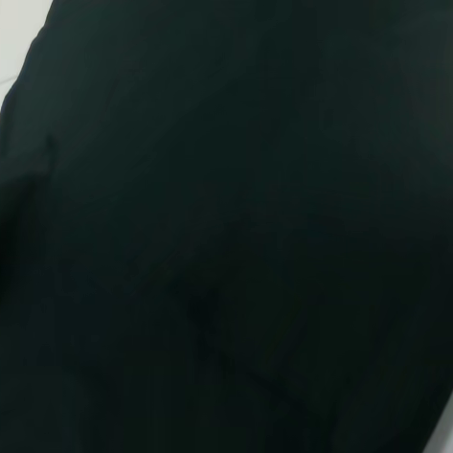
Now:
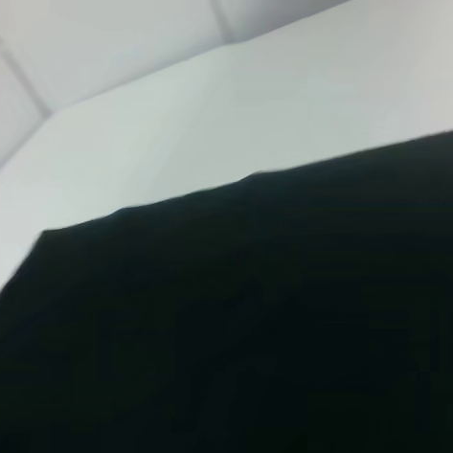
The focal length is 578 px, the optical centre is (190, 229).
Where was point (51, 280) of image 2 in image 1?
out of view
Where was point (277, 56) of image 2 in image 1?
out of view
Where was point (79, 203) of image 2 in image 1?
out of view
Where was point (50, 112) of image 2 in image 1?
out of view
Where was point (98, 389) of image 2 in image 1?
[163, 58]
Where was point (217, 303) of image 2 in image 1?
out of view
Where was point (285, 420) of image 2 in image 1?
[343, 26]
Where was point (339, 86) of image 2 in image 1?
out of view
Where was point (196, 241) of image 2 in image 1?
out of view
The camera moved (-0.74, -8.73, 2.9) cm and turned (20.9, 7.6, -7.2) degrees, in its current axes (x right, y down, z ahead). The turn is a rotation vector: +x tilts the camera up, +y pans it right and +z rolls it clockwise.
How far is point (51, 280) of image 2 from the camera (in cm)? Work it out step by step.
In image 1: out of view, so can't triangulate
Depth ~ 59.7 cm
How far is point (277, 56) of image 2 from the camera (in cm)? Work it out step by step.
In image 1: out of view, so can't triangulate
Depth ~ 78.0 cm
